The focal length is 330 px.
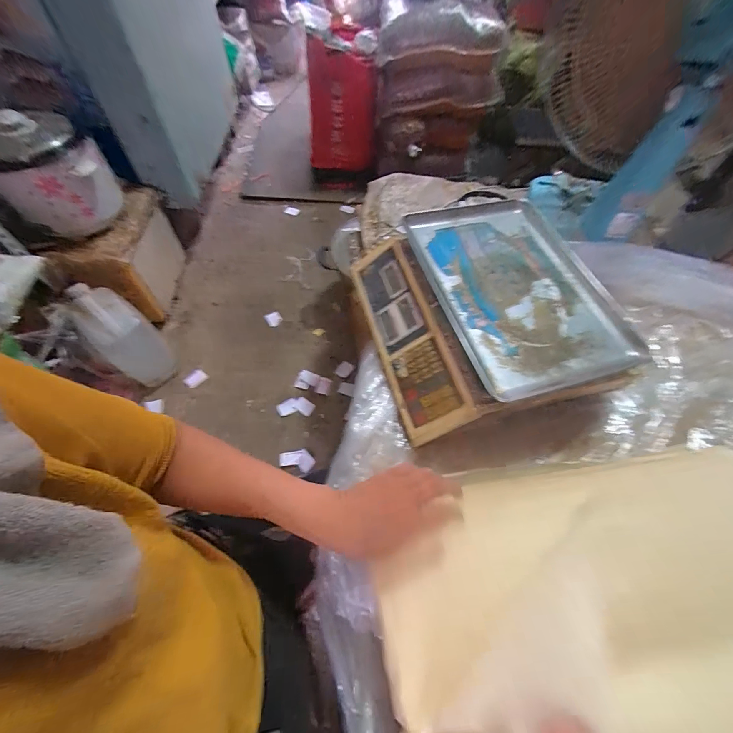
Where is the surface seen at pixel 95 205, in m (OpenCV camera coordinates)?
(-0.676, -0.401, 0.830)

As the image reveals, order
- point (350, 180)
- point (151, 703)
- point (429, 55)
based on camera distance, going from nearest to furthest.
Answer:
point (151, 703)
point (429, 55)
point (350, 180)

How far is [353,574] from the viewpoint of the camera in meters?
0.38

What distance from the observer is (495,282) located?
48.7 centimetres

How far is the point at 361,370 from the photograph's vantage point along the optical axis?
51.4 cm

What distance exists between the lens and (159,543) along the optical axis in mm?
266

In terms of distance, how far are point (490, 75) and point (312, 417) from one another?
1.37 m

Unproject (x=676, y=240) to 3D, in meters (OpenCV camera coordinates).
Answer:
(0.634, -0.257, 0.679)

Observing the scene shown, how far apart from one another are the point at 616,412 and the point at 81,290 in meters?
1.15

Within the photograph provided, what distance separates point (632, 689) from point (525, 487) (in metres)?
0.20

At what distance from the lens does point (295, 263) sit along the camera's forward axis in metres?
1.31

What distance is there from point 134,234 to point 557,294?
1105 millimetres

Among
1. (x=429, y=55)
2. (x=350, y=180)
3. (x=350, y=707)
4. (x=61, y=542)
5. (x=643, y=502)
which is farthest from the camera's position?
(x=350, y=180)

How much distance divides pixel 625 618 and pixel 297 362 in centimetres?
91.4

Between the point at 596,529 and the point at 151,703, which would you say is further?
the point at 596,529

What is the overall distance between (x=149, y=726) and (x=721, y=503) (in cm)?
60.8

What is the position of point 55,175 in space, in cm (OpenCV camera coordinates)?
(-69.5, -42.8, 74.3)

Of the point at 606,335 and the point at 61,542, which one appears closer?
the point at 61,542

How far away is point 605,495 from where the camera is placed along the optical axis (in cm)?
41.0

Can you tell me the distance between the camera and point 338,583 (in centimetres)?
39.4

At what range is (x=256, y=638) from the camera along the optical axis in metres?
0.33

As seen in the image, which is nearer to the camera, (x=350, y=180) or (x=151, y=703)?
(x=151, y=703)

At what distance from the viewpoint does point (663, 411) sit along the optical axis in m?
0.51
